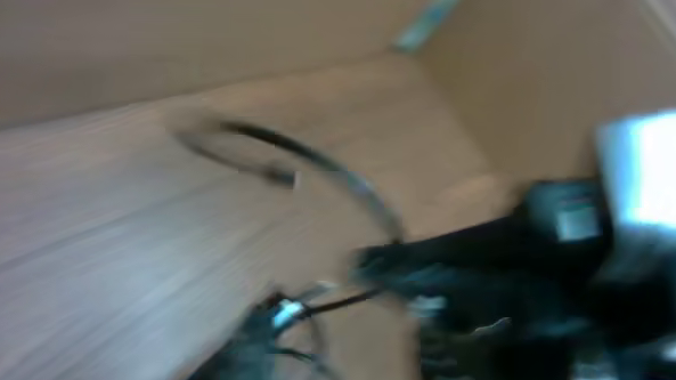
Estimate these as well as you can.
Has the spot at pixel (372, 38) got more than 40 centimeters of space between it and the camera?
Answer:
Yes.
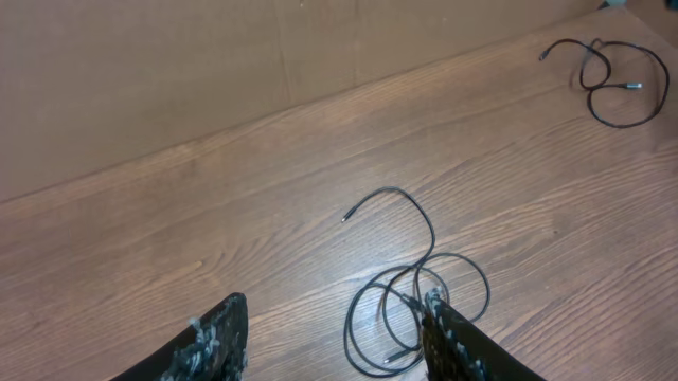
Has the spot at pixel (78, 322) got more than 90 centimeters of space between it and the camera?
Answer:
No.
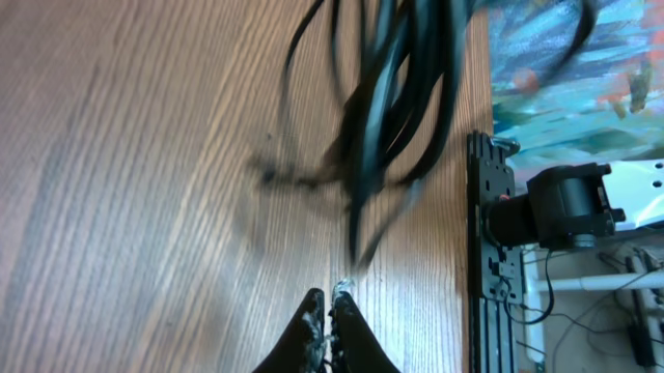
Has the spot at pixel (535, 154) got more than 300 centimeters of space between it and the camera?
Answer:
No.
